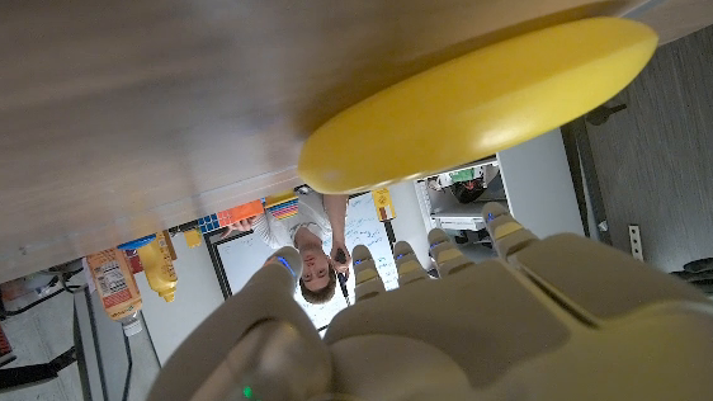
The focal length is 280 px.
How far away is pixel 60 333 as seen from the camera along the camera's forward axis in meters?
1.28

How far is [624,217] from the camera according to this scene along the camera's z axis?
1397 millimetres

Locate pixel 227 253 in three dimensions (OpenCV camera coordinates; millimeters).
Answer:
(-849, 322, 1843)

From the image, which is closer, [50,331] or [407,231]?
[50,331]

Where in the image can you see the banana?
[481, 99]

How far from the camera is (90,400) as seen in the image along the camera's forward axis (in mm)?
603

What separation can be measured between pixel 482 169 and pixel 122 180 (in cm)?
180.4

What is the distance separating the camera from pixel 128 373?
39.47 inches

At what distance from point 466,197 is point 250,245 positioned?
157.4 cm

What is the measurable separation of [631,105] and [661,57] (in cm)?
18.5

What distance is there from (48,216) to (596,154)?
1896mm

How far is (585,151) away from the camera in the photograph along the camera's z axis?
1.46 meters

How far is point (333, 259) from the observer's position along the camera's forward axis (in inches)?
45.17

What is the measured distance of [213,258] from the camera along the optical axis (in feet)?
5.95

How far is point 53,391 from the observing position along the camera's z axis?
1.18 metres

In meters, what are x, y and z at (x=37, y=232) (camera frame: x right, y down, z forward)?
(-0.181, 0.017, 0.159)

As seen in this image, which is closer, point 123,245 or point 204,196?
point 204,196
